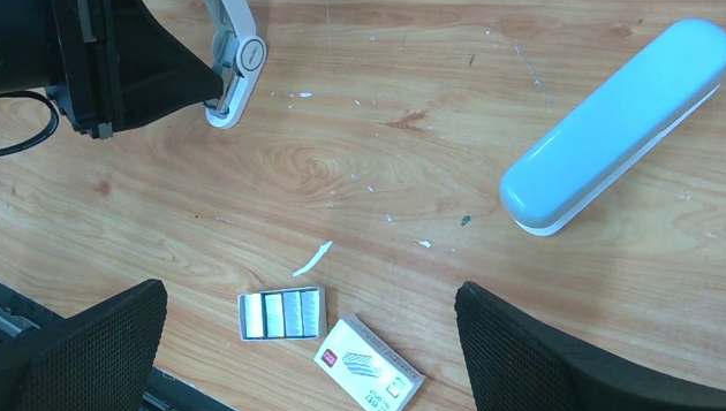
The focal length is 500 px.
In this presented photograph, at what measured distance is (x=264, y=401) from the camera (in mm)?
305

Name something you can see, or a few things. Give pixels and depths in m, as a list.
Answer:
- long light-blue case (617, 126): 0.203 m
- staples (282, 313): 0.297 m
- white printed box (369, 370): 0.261 m

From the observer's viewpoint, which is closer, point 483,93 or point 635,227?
point 635,227

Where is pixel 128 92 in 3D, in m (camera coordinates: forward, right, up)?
(0.265, -0.129, 0.062)

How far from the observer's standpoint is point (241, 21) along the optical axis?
0.311m

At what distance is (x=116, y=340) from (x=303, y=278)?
0.641ft

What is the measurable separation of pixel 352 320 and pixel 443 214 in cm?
7.8

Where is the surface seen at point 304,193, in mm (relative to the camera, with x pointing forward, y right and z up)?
(313, -37, 7)

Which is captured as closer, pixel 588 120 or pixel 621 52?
pixel 588 120

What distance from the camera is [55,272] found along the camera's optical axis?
0.408m

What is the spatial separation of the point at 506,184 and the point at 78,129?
0.207 m

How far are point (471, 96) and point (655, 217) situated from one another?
0.107m

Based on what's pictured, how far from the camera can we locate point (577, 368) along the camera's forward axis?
8.4 centimetres

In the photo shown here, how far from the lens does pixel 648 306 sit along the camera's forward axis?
0.754ft

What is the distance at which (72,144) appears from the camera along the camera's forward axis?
1.377 ft

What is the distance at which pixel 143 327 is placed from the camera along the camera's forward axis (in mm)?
128

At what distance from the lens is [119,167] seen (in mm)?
390

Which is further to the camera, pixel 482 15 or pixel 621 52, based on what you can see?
pixel 482 15
